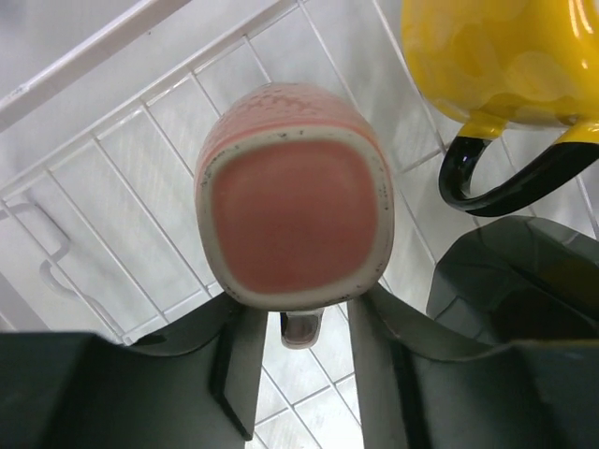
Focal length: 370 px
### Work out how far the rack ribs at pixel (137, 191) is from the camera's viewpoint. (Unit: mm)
207 millimetres

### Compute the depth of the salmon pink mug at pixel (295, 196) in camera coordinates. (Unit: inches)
3.2 inches

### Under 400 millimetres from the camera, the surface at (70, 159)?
yep

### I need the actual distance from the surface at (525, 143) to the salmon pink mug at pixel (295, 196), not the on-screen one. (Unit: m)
0.185 metres

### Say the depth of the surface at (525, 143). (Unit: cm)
20.8 centimetres

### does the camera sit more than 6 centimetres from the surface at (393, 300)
yep

